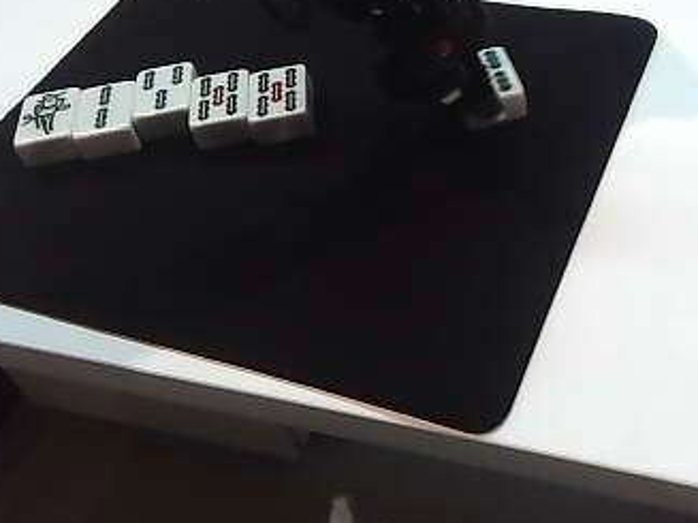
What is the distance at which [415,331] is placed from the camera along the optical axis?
17.61 inches

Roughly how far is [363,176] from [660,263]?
0.539ft

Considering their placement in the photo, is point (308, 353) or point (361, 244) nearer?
point (308, 353)

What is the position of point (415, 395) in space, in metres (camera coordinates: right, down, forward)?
(0.029, 0.058, 0.427)

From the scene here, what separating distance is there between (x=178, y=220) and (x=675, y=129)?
0.268 meters

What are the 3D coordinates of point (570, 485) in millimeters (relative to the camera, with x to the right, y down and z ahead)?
(92, 92, 401)

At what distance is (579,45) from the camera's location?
55.0cm

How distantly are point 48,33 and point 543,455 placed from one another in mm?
460

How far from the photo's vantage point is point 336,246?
0.490m

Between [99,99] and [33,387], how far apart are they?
102.6cm

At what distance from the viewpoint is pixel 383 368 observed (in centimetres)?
43.9

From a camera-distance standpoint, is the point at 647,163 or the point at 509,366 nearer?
the point at 509,366

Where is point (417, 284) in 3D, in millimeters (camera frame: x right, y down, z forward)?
(33, 11, 464)

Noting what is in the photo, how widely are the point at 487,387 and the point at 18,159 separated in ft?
1.060

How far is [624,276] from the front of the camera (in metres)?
0.441

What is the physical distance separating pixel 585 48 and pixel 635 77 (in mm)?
40

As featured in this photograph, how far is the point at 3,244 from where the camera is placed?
54.3 centimetres

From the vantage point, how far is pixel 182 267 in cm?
50.5

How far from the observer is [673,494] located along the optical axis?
0.379 m

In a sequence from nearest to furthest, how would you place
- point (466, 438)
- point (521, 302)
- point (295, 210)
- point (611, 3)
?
1. point (466, 438)
2. point (521, 302)
3. point (295, 210)
4. point (611, 3)

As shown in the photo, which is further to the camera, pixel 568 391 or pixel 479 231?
pixel 479 231

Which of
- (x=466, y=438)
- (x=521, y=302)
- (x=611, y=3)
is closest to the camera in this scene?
(x=466, y=438)

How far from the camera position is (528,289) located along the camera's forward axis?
1.468ft
